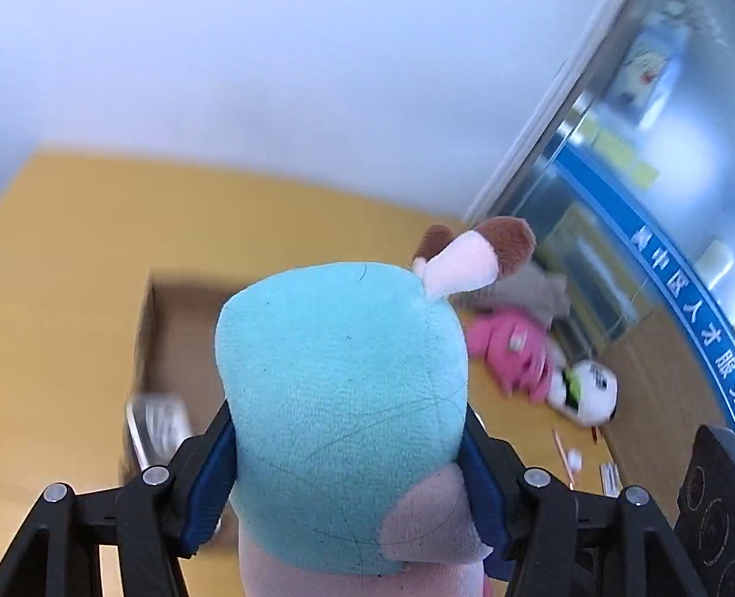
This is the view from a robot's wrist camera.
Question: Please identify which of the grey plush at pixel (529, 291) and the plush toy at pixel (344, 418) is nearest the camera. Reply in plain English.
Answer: In the comparison between the grey plush at pixel (529, 291) and the plush toy at pixel (344, 418), the closer to the camera is the plush toy.

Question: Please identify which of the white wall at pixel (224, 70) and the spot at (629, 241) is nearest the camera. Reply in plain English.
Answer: In the comparison between the white wall at pixel (224, 70) and the spot at (629, 241), the closer to the camera is the white wall at pixel (224, 70).

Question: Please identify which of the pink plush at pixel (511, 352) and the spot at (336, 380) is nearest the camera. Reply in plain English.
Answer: In the comparison between the pink plush at pixel (511, 352) and the spot at (336, 380), the closer to the camera is the spot at (336, 380).

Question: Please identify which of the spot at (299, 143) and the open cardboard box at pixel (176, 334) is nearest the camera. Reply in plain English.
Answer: In the comparison between the spot at (299, 143) and the open cardboard box at pixel (176, 334), the closer to the camera is the open cardboard box at pixel (176, 334).

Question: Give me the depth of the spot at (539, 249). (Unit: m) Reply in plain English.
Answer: From where the picture was taken, the spot at (539, 249) is about 1.02 metres away.

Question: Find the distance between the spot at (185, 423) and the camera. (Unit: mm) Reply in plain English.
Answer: From where the picture was taken, the spot at (185, 423) is about 333 millimetres away.

